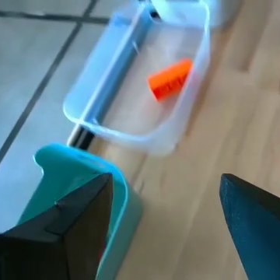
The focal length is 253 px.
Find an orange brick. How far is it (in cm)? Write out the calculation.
Pixel: (170, 80)
Opposite edges: (150, 90), (190, 70)
Span in the image = sqrt((190 - 150)^2 + (90 - 70)^2) = 45 px
Physical span ≈ 6.0 cm
Distance from the camera = focal length * physical span / span in the image = 253 * 6.0 / 45 = 33.7 cm
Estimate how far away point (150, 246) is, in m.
0.294
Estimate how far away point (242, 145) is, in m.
0.303
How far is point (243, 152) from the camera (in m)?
0.299
